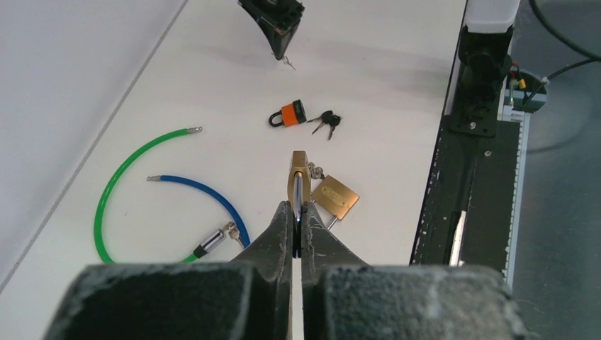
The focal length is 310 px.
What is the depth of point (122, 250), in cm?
56.6
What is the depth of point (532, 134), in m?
0.49
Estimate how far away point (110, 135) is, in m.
0.70
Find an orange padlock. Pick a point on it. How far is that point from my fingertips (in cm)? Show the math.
Where the fingertips would meet: pixel (298, 207), depth ≈ 14.9 cm
Orange padlock: pixel (290, 112), depth ≈ 58.5 cm
Ahead = object depth − fingertip depth = 58.5 − 14.9 = 43.6 cm
Right of the fingertips ≈ -2.0 cm
Down from the fingertips ≈ -13.0 cm
Distance = √(ahead² + right² + down²) = √(43.6² + (-2.0)² + (-13.0)²) = 45.5 cm
